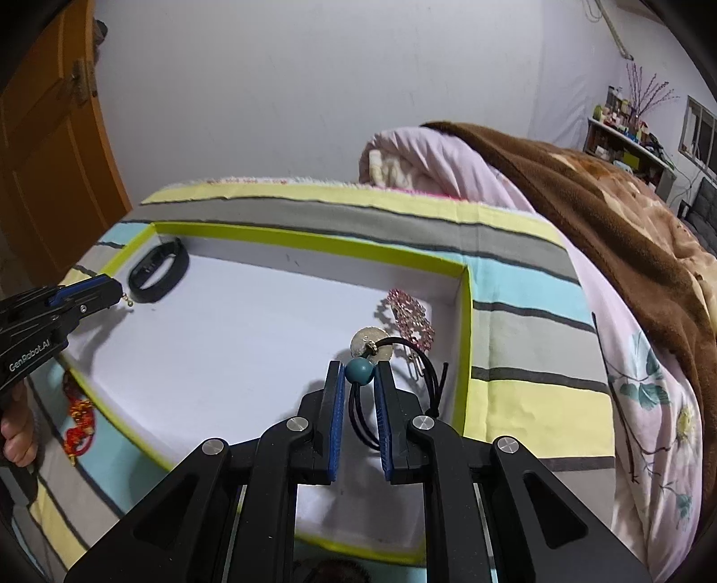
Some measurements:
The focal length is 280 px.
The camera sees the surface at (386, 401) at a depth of 0.091 m.
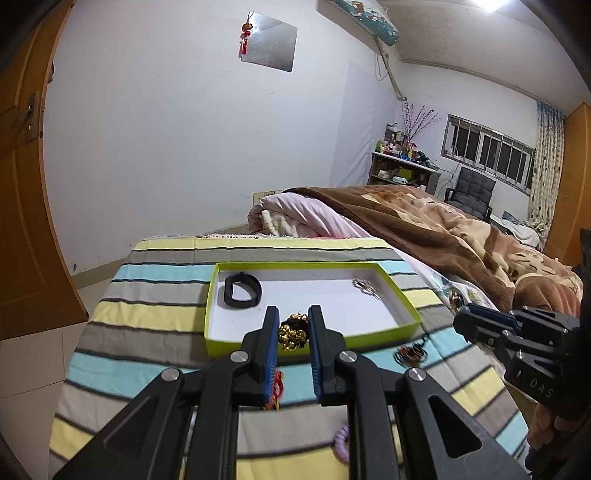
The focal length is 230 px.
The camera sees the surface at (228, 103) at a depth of 1.045 m.
